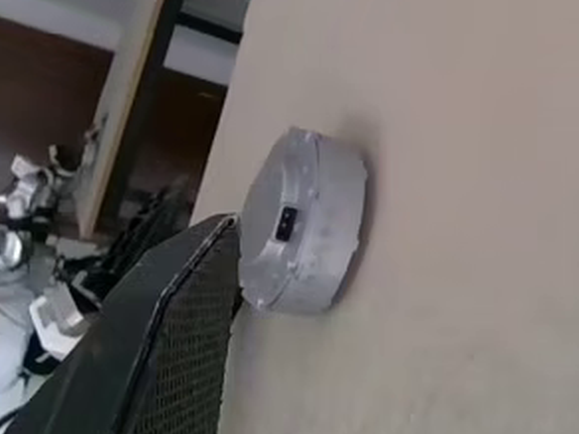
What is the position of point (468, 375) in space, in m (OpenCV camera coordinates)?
(0.059, 0.052, 0.258)

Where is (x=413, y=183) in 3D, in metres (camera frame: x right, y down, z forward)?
(0.053, -0.014, 0.329)

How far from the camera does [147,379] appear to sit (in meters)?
0.077

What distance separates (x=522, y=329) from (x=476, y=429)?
3.5 centimetres

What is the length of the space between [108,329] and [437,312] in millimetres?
216

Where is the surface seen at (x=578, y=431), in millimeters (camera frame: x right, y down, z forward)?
(76, 56, 204)

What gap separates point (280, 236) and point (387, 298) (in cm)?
6.2

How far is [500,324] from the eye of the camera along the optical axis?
0.247 metres

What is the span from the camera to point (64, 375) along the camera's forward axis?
7.9 centimetres

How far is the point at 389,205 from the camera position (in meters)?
0.344

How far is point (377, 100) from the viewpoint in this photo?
0.388 meters

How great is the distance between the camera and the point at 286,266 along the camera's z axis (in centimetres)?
36.0

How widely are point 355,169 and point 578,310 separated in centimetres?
17.1

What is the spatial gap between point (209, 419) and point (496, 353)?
171mm

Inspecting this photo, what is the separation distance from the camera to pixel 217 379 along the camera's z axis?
0.320 feet

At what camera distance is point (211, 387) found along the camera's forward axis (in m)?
0.095

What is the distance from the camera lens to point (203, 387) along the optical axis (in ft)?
0.302
